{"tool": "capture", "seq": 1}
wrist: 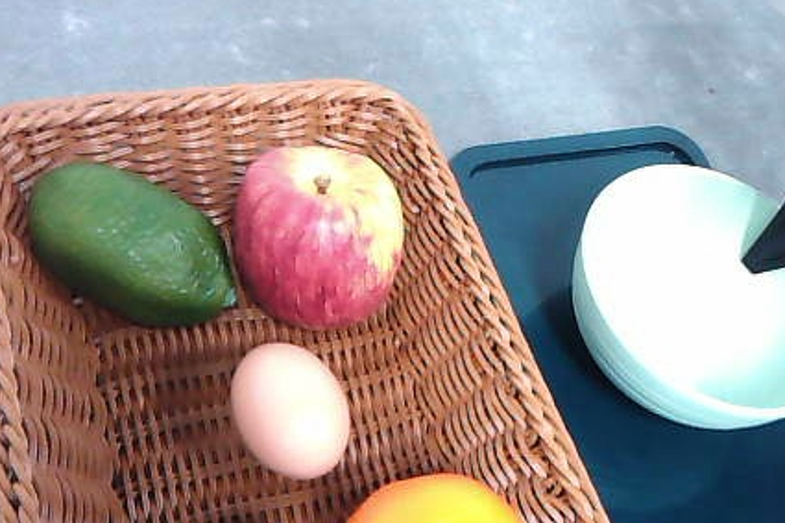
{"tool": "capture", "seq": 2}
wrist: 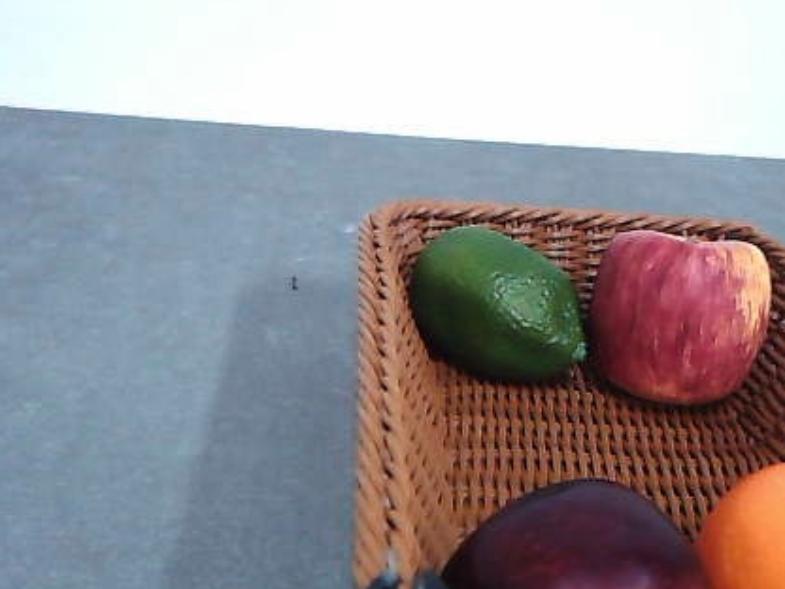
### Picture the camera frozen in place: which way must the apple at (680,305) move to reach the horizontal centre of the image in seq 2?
left

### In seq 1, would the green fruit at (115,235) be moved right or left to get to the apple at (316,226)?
right

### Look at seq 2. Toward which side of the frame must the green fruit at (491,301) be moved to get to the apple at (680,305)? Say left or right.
right

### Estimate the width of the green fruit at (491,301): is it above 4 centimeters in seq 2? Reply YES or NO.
YES

